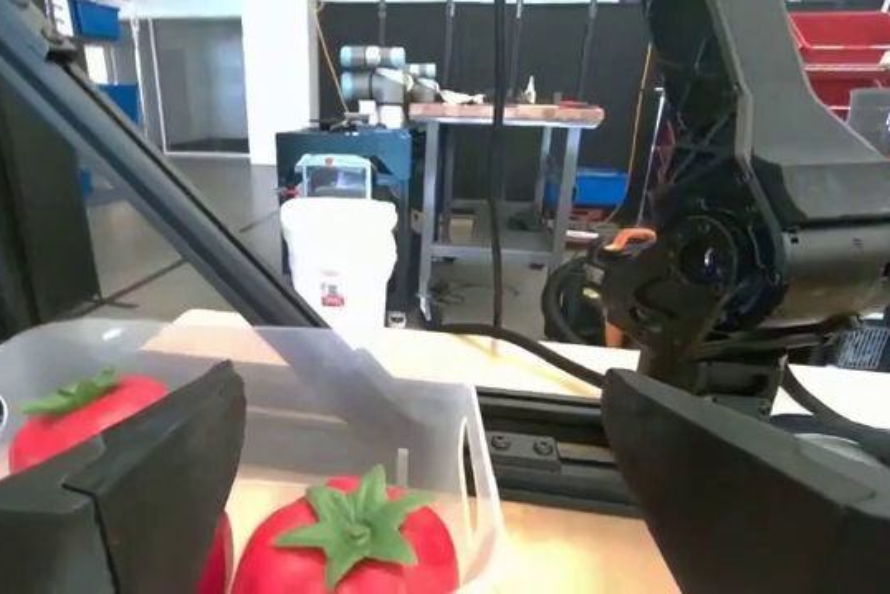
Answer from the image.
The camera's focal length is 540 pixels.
Compute the lateral displacement of the tomato at (386, 541) from the center of the fingertips. (Unit: cm)
left by 0.8 cm
Approach-axis distance from fingertips to the tomato at (386, 541), please. (Unit: cm)
1.8 cm
Gripper-frame vertical error to the tomato at (386, 541)? (Unit: cm)
down by 5.7 cm
